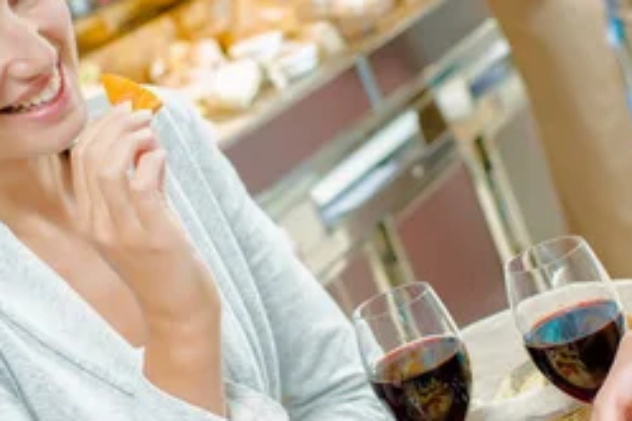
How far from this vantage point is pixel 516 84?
4.53m

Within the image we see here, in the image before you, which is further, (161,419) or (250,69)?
(250,69)

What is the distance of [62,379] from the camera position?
155 centimetres

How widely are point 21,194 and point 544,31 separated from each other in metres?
2.46

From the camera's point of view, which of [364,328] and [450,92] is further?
[450,92]

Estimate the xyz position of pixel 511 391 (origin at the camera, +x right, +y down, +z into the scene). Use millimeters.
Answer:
(207, 192, 1383)

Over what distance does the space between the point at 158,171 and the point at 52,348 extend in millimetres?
304

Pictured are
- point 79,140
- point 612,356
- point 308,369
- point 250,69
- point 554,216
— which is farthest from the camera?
point 554,216

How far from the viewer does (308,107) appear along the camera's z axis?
11.7 ft

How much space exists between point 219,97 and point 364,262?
0.61 meters

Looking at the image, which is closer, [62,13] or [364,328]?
[364,328]

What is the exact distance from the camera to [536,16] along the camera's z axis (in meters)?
3.84

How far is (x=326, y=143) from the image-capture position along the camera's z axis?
362cm

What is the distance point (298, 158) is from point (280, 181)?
103mm

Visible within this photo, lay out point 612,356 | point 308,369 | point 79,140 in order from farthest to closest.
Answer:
point 308,369
point 79,140
point 612,356

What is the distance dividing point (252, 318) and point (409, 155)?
2.18 m

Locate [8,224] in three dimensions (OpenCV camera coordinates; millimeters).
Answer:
(-394, 18, 1677)

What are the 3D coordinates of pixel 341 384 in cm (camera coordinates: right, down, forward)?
(3, 23, 175)

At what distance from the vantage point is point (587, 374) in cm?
120

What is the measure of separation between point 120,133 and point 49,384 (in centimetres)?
34

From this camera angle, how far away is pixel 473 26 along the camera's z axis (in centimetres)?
443

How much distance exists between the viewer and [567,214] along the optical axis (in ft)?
13.6

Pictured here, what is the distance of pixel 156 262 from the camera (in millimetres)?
1339
